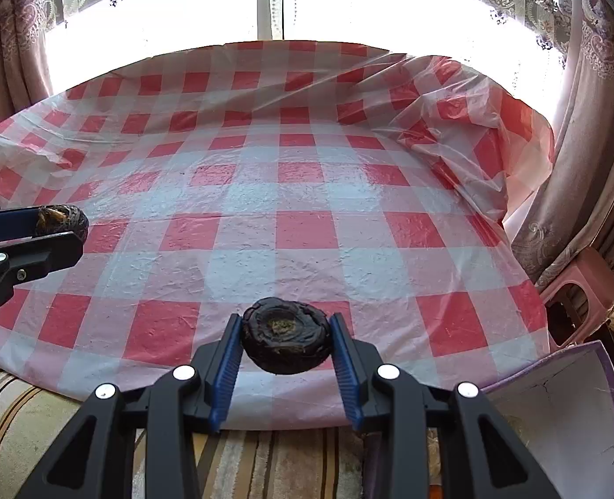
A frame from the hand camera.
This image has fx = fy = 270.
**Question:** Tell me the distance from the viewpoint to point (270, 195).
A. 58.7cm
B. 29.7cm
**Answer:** B.

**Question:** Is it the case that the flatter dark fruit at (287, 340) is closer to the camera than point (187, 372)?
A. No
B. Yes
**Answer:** A.

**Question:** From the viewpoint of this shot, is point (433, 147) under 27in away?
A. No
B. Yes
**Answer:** B.

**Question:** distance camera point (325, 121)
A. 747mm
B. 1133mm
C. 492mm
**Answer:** C.

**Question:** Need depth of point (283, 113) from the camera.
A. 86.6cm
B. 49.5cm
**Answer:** B.

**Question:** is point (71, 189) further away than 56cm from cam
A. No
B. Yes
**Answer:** A.

